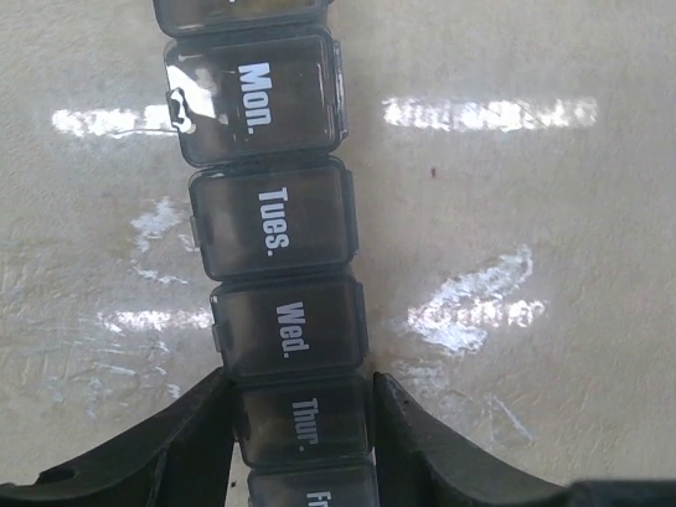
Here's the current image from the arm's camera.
Can I get the width of the pill organizer at column 256, row 96? Tell me briefly.
The pill organizer at column 256, row 96 measures 2.8 cm across.
Estimate how far from the lens the pill organizer at column 256, row 96 is. Tell me briefly.
The range from the camera to the pill organizer at column 256, row 96 is 11.1 cm.
Estimate the physical length of the pill organizer at column 256, row 96 from the picture. Tell me briefly.
The length of the pill organizer at column 256, row 96 is about 4.0 cm.
